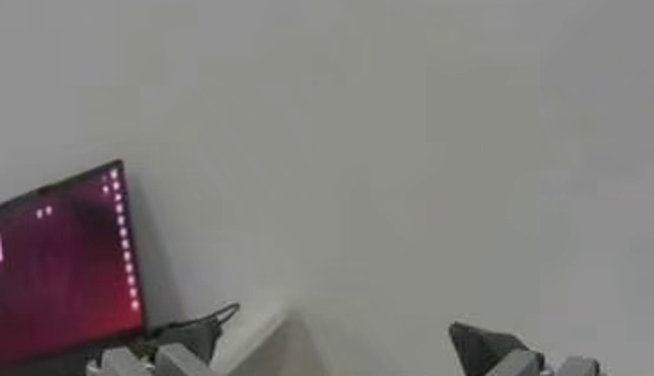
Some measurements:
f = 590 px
<question>Which is farther out, the laptop located at <34, 286> or the point at <506, 22>?</question>
<answer>The laptop located at <34, 286>.</answer>
<question>please estimate depth for the point at <638, 223></question>
<answer>64.6 cm.</answer>
<question>I need to know if the point at <225, 294> is closer than 200 cm to the camera. (Y/N)</question>
<answer>Y.</answer>
<question>Report the depth value at the point at <647, 275>.</question>
<answer>65.1 cm.</answer>
<question>Which one is more distant from the lens: the point at <102, 164> or the point at <653, 310>?</question>
<answer>The point at <102, 164>.</answer>
<question>At what distance from the camera does the point at <441, 43> appear?</question>
<answer>68.1 cm.</answer>
